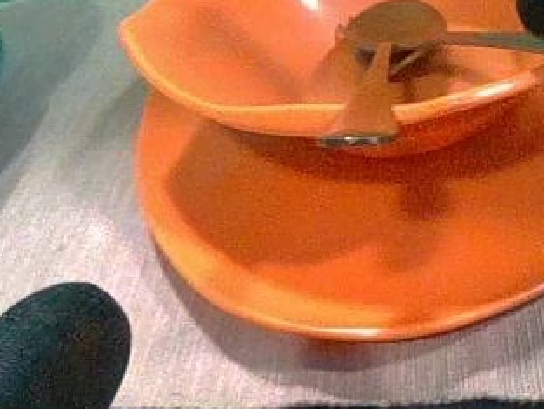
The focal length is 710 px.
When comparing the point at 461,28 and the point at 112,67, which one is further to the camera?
the point at 112,67

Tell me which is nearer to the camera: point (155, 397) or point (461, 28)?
point (155, 397)

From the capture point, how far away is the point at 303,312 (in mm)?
196

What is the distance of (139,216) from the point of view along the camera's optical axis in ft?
0.865

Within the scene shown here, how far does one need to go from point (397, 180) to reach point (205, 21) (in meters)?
0.097

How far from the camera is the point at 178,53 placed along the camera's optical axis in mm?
252

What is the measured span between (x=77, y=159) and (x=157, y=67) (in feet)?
0.282

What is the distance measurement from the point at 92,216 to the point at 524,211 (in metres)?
0.157

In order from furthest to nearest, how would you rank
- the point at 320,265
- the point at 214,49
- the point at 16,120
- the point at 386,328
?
the point at 16,120
the point at 214,49
the point at 320,265
the point at 386,328

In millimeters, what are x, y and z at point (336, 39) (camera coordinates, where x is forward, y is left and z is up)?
(291, -26, 66)

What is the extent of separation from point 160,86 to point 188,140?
0.055 meters

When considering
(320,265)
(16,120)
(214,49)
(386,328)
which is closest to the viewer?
(386,328)

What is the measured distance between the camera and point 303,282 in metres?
0.209

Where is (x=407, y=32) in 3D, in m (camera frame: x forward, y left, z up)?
(0.271, -0.051, 0.065)

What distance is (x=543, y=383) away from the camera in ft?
0.570

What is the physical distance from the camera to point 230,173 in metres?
0.259

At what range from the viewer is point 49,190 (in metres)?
0.293

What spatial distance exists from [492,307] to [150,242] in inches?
4.88

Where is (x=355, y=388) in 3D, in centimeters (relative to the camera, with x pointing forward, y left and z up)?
(18.7, -2.3, -5.0)

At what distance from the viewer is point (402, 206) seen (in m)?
0.228

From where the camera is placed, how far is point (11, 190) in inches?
11.85

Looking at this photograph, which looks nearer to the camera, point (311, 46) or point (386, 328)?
point (386, 328)

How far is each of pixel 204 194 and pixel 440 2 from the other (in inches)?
5.12
